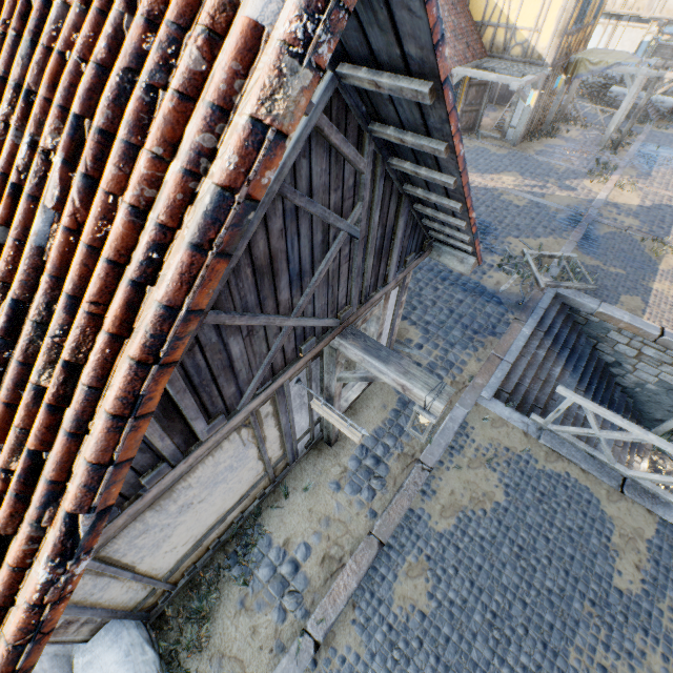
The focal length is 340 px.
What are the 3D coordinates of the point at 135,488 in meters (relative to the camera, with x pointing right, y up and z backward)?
(-1.45, -1.09, -2.42)

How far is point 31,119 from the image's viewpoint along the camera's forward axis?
158 centimetres

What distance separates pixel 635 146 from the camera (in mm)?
16203

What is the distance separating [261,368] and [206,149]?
2.01 m

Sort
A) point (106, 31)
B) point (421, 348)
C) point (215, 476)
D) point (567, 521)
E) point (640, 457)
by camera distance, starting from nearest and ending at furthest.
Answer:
point (106, 31) → point (215, 476) → point (567, 521) → point (421, 348) → point (640, 457)

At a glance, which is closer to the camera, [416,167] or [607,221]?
[416,167]

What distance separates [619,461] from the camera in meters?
8.59

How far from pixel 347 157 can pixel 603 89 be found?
29.6 metres

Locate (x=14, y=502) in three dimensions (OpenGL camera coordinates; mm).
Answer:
(-1365, -701, -1425)

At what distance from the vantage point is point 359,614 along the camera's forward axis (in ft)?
14.6

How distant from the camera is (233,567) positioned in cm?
476

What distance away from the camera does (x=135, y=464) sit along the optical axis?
7.50ft

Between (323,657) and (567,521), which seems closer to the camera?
(323,657)

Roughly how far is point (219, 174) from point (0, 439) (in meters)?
1.68

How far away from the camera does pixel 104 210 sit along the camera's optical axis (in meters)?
1.32

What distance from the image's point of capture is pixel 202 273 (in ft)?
3.62

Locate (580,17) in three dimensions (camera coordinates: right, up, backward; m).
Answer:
(9.85, 12.86, -13.56)

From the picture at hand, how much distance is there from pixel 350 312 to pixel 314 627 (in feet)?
13.3

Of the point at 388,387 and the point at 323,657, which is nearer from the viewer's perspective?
the point at 323,657

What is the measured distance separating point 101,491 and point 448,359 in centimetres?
694

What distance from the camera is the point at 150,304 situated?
3.96ft

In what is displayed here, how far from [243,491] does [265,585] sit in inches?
51.8

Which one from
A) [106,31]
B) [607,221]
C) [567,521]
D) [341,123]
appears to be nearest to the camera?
[106,31]
